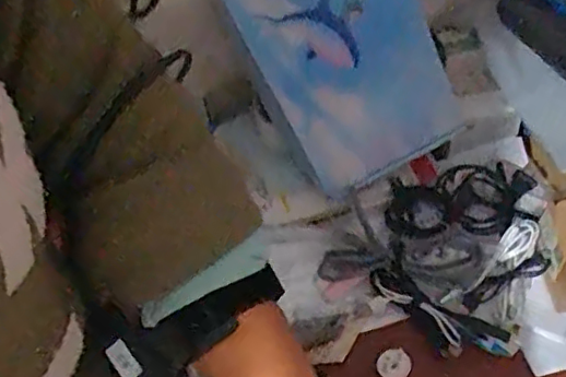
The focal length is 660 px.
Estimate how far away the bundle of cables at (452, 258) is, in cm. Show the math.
Edge pixels: (496, 163), (494, 354)
True size ≈ 20.3 cm
Size in pixels = sqrt((496 - 494)^2 + (354 - 163)^2) = 191 px
Distance from the camera = focal length * true size / size in pixels = 660 * 20.3 / 191 = 70.1 cm
